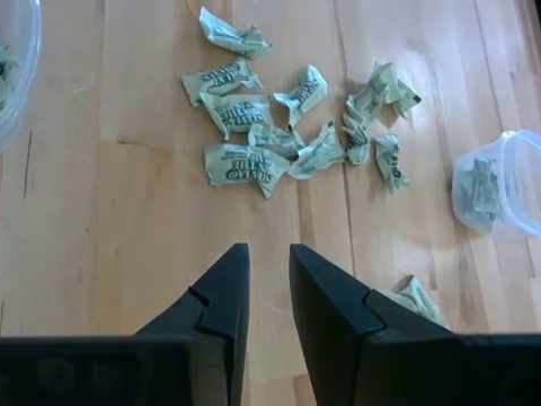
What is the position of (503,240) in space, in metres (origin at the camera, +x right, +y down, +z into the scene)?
(0.223, 0.036, 0.369)

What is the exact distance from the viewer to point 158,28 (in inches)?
9.20

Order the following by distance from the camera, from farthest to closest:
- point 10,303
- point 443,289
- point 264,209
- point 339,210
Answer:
point 443,289 → point 339,210 → point 264,209 → point 10,303

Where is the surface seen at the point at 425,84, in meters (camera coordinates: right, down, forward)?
(0.147, -0.113, 0.360)

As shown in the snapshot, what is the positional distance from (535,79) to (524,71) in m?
0.022

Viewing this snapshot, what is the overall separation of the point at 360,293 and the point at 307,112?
22.3cm

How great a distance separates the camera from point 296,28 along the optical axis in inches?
11.55

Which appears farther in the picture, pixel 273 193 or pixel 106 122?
pixel 273 193

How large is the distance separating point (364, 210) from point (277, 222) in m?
0.079

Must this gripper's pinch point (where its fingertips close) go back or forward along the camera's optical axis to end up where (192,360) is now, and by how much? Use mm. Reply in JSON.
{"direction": "back", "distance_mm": 74}

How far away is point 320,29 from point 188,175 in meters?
0.176

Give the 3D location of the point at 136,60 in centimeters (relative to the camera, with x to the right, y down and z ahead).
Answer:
(-8.3, -8.9, 22.2)

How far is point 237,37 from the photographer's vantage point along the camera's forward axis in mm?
255

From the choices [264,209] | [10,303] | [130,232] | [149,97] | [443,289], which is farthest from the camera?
[443,289]

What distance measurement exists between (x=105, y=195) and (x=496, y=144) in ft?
0.984

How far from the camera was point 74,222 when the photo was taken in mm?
186

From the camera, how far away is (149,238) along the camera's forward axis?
0.204 meters

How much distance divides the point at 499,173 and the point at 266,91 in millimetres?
192

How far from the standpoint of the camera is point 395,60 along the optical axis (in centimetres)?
34.6

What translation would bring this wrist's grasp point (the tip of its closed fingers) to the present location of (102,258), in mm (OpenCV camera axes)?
(-92, 11, 80)

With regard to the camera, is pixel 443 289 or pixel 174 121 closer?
pixel 174 121

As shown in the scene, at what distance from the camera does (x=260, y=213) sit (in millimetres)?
243

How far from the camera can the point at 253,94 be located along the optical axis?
10.03 inches

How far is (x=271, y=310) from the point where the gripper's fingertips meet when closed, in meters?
0.132

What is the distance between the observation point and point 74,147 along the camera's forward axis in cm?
19.4

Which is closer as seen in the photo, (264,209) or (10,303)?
(10,303)

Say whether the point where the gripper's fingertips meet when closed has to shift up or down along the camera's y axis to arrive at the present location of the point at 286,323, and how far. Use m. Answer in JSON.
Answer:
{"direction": "down", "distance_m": 0.058}
